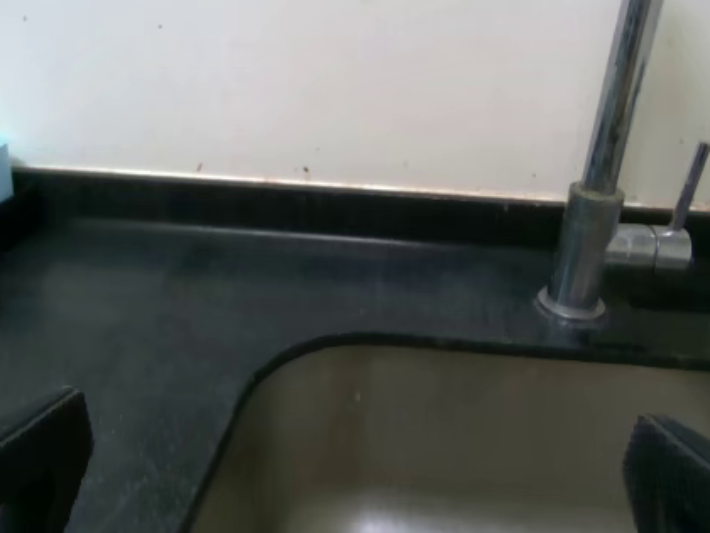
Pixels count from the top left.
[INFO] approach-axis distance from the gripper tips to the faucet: 26 centimetres
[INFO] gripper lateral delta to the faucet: right: 16 centimetres
